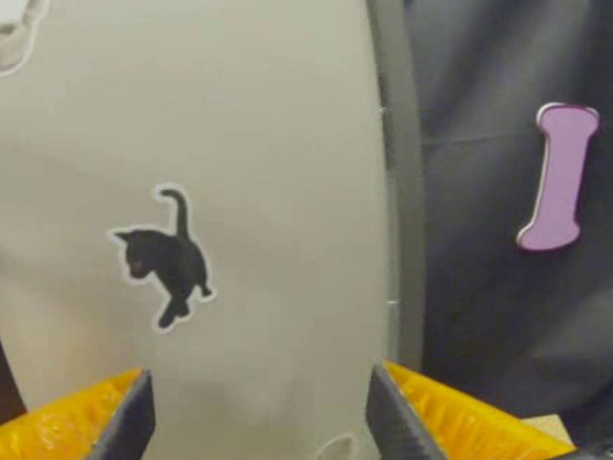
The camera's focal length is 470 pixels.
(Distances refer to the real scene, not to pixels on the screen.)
Straight-line distance, the point at [439, 126] to the point at [395, 187]: 60.2 centimetres.
Straight-line distance, the point at [504, 222] to the point at [433, 286]: 19.1 centimetres.
Straight-line distance, the point at [599, 41] to the point at [414, 363]: 83.3 centimetres.
Seen from the camera, the point at [414, 363] lies at a depth of 26.5 centimetres.
